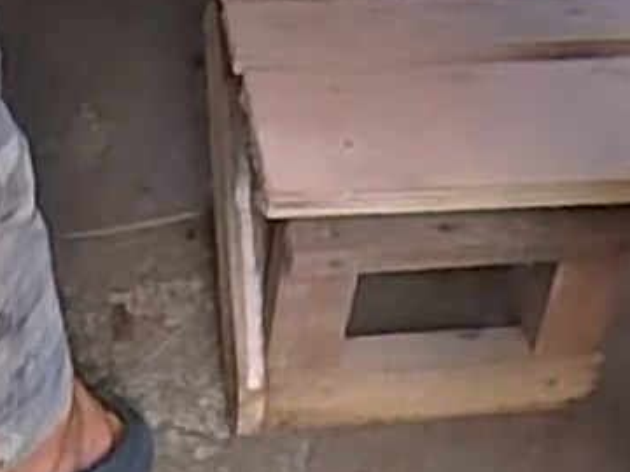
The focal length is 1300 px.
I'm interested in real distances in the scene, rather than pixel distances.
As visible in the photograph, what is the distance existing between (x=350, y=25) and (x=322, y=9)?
2.2cm

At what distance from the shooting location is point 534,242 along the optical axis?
820mm

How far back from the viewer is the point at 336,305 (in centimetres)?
86.0

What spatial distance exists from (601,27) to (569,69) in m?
0.047

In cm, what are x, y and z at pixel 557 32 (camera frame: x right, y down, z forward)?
(15.9, -13.4, 87.2)

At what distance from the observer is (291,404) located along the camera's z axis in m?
0.912

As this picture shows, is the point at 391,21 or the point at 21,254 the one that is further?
the point at 391,21

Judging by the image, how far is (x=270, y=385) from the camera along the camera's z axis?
2.936 ft

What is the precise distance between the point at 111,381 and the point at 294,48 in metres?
0.294

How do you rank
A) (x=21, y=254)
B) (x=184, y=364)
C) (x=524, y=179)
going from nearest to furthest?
(x=21, y=254)
(x=524, y=179)
(x=184, y=364)

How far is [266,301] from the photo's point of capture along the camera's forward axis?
0.889 metres

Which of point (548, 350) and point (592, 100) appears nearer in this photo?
point (592, 100)

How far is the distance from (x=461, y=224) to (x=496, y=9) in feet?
0.550

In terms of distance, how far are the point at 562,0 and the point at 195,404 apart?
0.380 metres

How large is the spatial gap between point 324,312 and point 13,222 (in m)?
0.282

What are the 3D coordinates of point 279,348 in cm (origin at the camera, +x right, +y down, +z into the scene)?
(-2.4, 7.6, 87.8)

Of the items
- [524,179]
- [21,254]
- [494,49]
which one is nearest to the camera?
[21,254]

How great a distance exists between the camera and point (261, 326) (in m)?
0.893

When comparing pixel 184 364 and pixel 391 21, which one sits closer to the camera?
pixel 391 21

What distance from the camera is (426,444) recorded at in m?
0.937

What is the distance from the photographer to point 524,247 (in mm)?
818

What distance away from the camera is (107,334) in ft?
3.241

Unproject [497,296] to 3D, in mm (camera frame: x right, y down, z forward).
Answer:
(145, 48, 1053)
